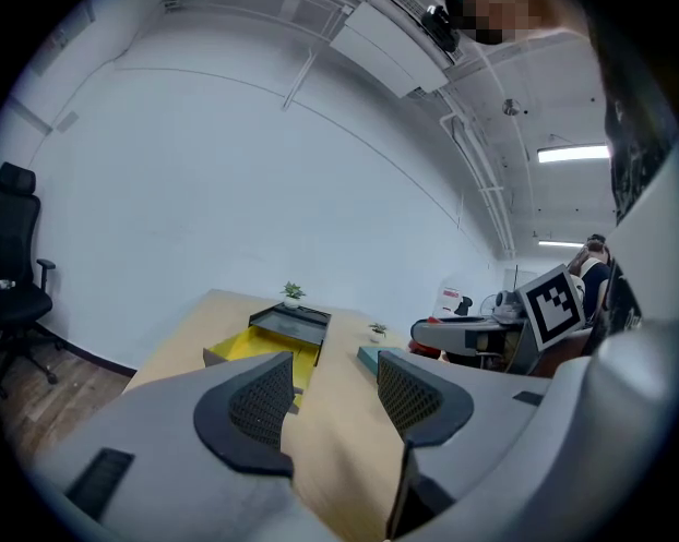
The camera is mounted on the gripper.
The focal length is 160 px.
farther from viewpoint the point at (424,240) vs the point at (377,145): The point at (424,240)
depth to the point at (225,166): 74.9 cm
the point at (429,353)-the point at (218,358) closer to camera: The point at (429,353)
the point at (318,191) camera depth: 105.9 cm
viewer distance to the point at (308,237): 106.3 cm
